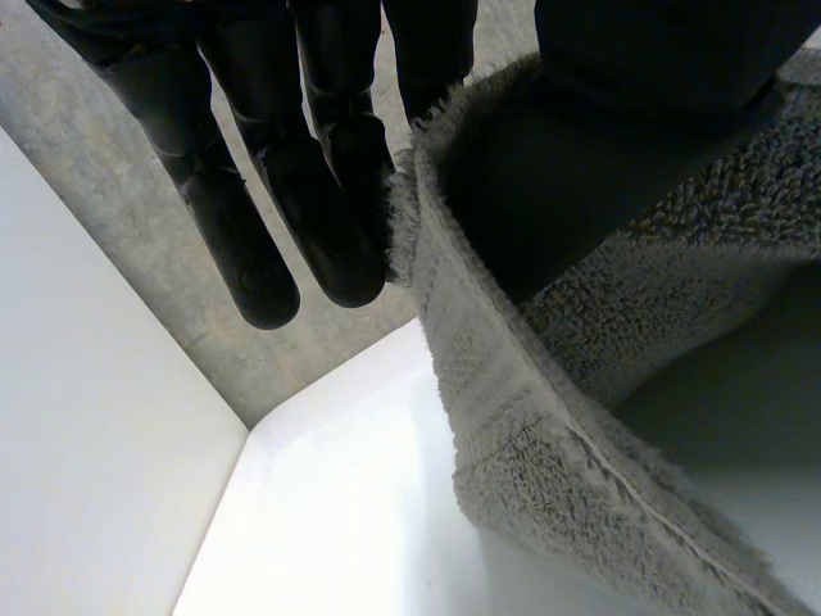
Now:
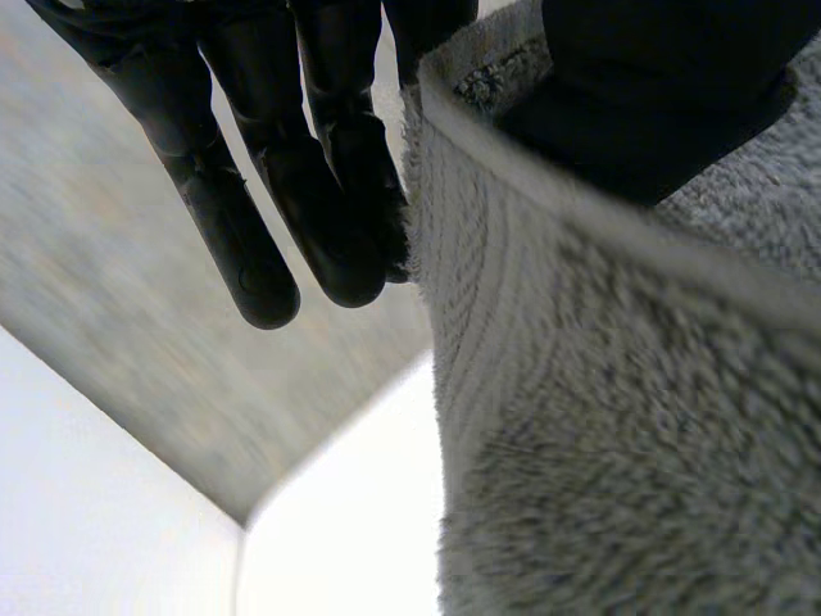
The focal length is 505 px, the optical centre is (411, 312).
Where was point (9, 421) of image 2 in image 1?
[40, 270]
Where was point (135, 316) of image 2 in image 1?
[174, 202]
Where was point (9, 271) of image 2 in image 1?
[66, 141]
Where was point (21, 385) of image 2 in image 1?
[59, 245]
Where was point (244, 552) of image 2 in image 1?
[246, 448]
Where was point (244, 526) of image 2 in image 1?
[250, 429]
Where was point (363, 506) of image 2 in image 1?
[359, 412]
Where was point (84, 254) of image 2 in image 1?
[134, 134]
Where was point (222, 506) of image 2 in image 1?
[233, 406]
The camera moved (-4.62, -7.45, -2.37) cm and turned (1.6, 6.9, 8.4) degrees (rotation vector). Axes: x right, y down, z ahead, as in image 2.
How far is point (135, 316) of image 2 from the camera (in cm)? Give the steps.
In image 1: (174, 202)
Lens distortion: small
With the camera's turn undone = (174, 202) rotated by (-1.6, -6.9, -8.4) degrees = (83, 252)
Parallax in y = 252 - 316 = -64 px
Pixels from centre = 252 - 312 = -60 px
Depth = (focal length × move down - pixels from centre × move ahead) / parallax = (505 × (-7.45) - (-60) × (-2.37)) / (-64) = (-3762.25 - 142.2) / (-64) = -3904.45 / (-64) = 61.0 cm
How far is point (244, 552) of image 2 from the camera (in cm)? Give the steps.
In image 1: (246, 448)
Lens distortion: small
With the camera's turn undone = (246, 448) rotated by (-1.6, -6.9, -8.4) degrees = (198, 499)
Parallax in y = 499 - 552 = -53 px
Pixels from centre = 499 - 312 = 187 px
Depth = (focal length × move down - pixels from centre × move ahead) / parallax = (505 × (-7.45) - 187 × (-2.37)) / (-53) = (-3762.25 - (-443.19)) / (-53) = -3319.06 / (-53) = 62.6 cm
